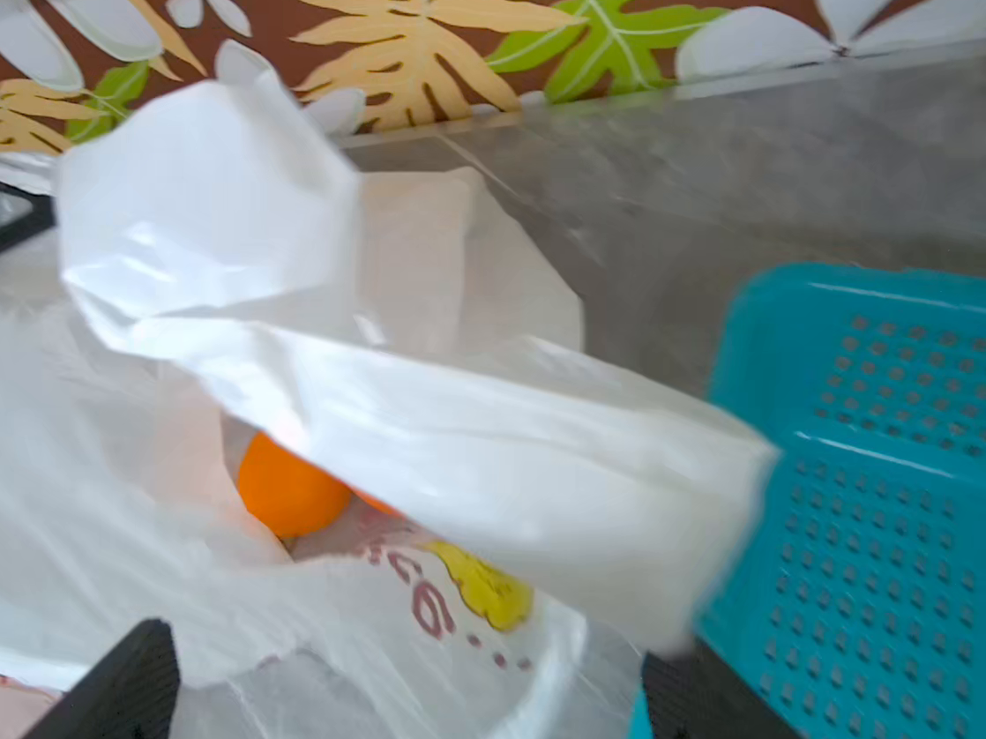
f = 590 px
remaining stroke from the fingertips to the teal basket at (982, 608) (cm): 12.8
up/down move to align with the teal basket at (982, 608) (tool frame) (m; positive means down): +0.148
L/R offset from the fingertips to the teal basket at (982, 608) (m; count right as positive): +0.265
